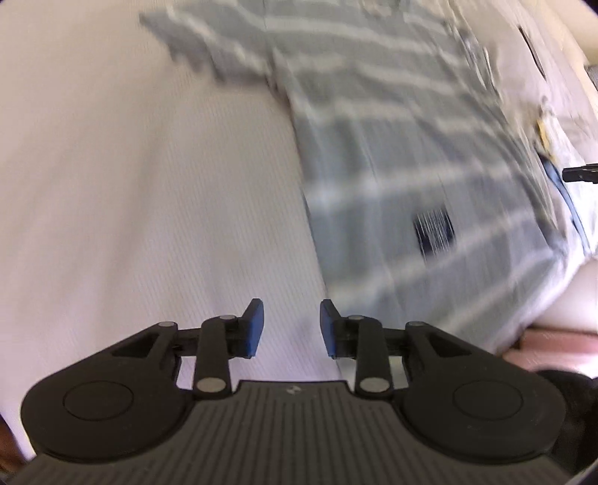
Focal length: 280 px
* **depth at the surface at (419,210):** 25.2 cm
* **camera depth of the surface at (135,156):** 19.2 cm
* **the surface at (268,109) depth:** 22.7 cm
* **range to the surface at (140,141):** 19.4 cm
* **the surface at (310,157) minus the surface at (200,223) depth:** 3.0 cm
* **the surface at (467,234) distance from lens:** 26.8 cm
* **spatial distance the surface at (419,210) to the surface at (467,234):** 7.3 cm
